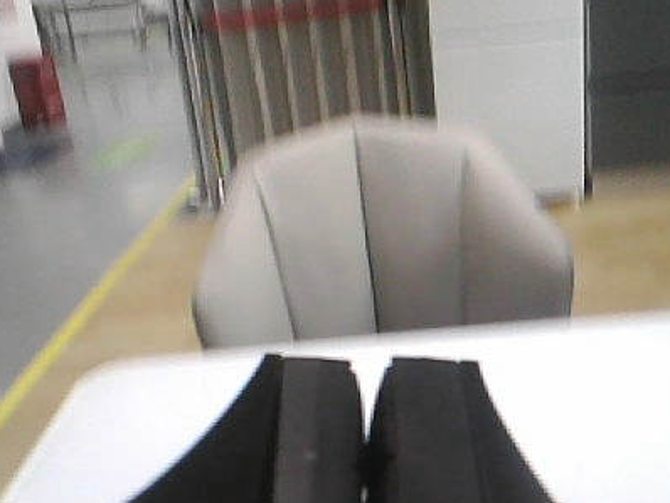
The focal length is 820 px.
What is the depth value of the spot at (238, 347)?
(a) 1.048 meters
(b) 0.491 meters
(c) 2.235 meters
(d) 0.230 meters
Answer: (a)
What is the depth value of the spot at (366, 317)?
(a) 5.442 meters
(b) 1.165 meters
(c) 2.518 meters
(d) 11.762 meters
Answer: (b)
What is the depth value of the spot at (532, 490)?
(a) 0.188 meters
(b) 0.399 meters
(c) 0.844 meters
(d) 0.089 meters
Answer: (d)
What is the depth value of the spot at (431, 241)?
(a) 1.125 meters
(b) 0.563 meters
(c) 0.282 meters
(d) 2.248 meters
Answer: (a)
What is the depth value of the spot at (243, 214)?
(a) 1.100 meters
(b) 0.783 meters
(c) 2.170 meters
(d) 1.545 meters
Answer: (a)
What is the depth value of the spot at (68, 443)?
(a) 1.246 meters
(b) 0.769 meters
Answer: (b)
